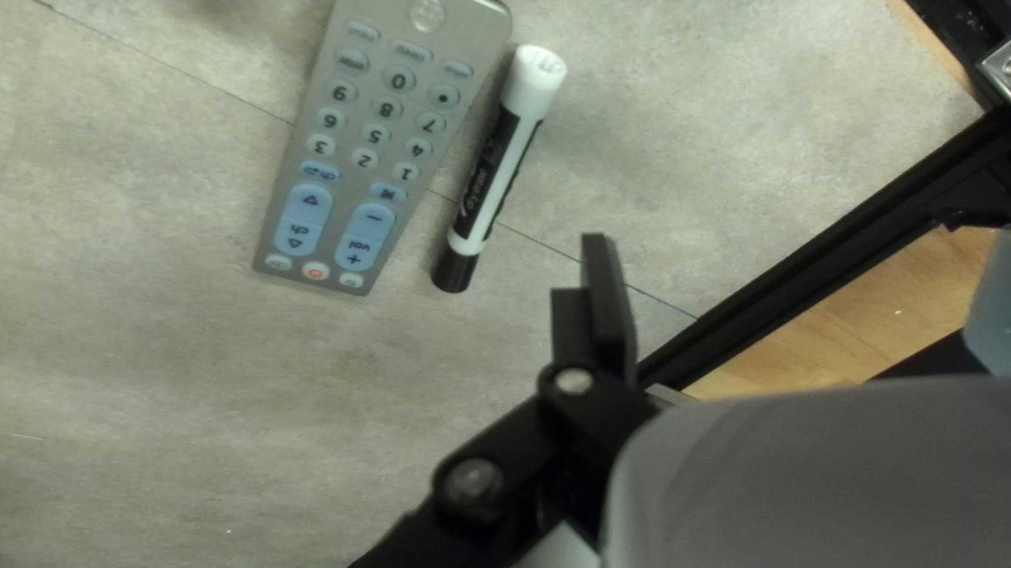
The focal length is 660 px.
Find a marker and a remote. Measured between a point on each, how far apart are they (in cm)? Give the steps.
Marker: pixel (538, 70), depth ≈ 21.6 cm
Remote: pixel (416, 29), depth ≈ 18.9 cm
Difference in the image plane ≈ 3.4 cm
Depth difference = 21.6 - 18.9 = 2.7 cm
Total distance = sqrt(difference in the image plane^2 + depth difference^2) = sqrt(3.4^2 + 2.7^2) = 4.3 cm
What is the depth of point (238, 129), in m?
0.241
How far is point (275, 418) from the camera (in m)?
0.386
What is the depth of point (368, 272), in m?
0.273
